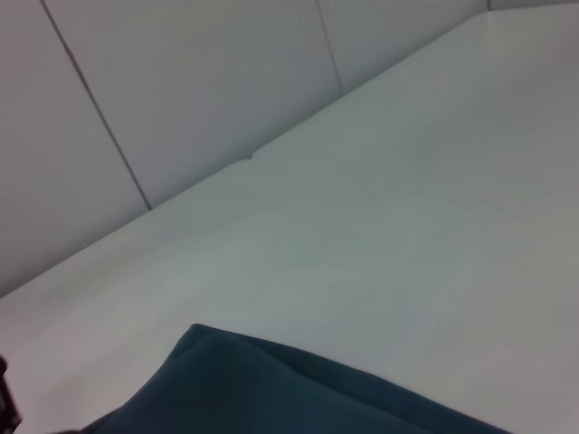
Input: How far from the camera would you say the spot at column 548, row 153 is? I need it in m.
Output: 0.541m
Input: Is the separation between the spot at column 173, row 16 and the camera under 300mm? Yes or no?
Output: no
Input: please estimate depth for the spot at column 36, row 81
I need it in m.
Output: 0.650m
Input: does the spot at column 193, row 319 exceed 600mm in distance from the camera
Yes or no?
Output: no
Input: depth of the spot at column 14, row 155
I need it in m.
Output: 0.662m
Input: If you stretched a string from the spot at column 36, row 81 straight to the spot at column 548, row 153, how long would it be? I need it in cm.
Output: 57.0cm
